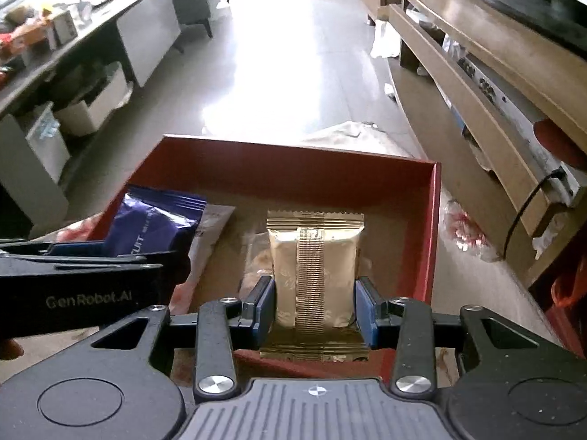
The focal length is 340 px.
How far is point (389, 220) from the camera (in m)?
0.301
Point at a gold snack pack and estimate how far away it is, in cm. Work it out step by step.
Location: (316, 268)
Opposite edges: (313, 358), (317, 212)
Size in pixels = √((317 − 313)² + (358 − 212)²) = 146 px
Actual size ≈ 6.1 cm
Distance = focal length × actual size / size in pixels = 340 × 6.1 / 146 = 14.2 cm
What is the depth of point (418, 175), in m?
0.263
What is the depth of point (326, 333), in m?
0.124
